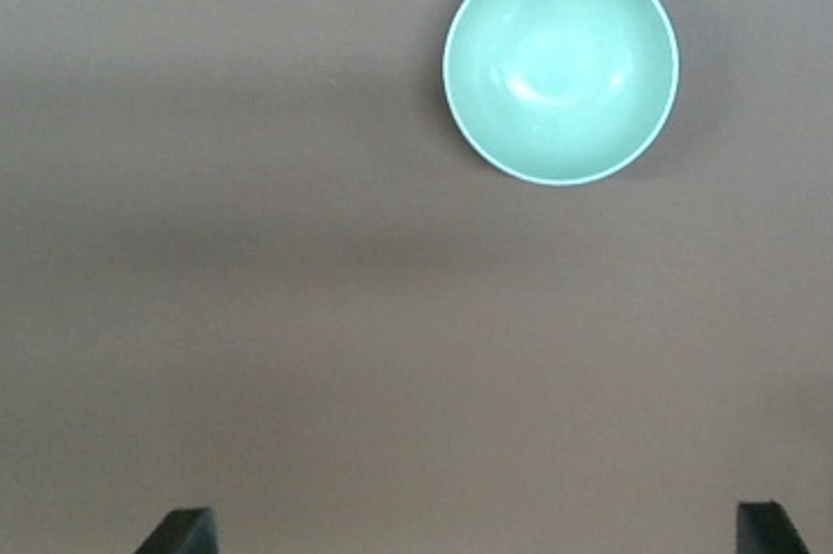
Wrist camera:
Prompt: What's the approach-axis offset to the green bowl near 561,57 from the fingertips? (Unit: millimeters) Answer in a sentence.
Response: The approach depth from the fingertips to the green bowl near 561,57 is about 405 mm.

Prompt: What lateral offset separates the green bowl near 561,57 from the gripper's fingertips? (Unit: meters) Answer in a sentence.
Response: The lateral move that lines the hand up with the green bowl near 561,57 is 0.029 m right.

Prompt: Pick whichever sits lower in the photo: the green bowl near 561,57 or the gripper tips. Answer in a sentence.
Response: The gripper tips are lower in the photo.

